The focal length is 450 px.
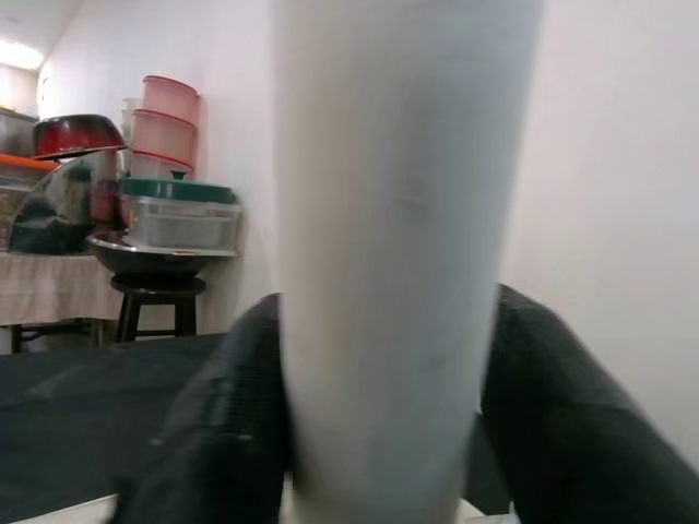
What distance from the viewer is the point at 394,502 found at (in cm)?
6.5

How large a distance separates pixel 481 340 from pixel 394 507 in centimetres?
2.8

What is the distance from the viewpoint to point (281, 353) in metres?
0.068

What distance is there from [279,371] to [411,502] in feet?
0.090

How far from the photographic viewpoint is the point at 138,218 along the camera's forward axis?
3.881 ft

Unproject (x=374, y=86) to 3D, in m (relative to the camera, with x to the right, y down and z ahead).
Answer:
(0.002, -0.022, 0.055)

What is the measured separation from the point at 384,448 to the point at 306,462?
0.045 ft

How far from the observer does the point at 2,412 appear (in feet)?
1.729

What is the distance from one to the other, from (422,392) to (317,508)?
0.028m

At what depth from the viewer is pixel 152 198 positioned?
3.797 feet

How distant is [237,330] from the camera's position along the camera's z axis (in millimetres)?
76

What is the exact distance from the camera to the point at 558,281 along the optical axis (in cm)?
64.6

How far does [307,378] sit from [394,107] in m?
0.038

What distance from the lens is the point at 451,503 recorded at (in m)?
0.071

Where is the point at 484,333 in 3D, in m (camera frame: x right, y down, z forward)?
(0.018, 0.010, 0.063)

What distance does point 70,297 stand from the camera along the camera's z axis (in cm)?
135.8

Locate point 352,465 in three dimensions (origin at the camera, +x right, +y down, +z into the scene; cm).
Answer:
(-0.1, 2.9, 6.4)
